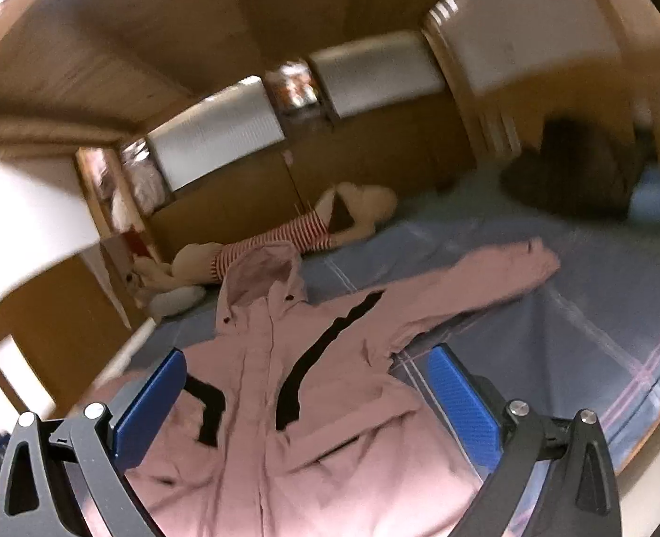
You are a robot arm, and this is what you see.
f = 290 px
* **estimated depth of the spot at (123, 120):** 1.00m
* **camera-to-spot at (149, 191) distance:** 1.32m
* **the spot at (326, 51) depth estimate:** 1.21m
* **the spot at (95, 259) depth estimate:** 0.90m
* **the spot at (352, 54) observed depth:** 1.27m
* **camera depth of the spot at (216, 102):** 1.31m
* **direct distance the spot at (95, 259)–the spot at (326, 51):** 1.48m
